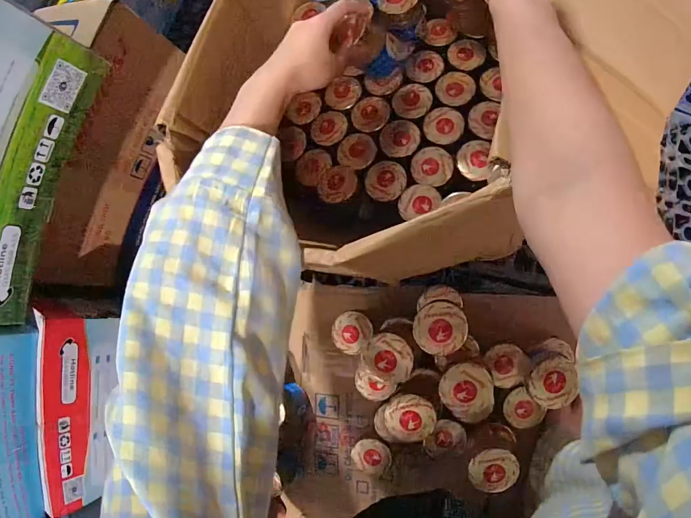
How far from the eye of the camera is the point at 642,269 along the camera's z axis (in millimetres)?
103

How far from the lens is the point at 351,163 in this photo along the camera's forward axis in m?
0.47

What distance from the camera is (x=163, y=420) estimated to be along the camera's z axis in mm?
165

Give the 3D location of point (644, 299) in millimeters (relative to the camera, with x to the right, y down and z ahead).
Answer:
(92, 12, 101)

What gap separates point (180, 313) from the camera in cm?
19.7

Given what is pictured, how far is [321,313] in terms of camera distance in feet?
1.74

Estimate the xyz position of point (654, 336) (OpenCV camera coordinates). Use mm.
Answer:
(92, 23, 95)

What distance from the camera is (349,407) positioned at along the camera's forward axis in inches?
20.12

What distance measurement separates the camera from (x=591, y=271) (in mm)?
127

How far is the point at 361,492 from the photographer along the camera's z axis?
0.49m

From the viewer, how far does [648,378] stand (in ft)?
0.30
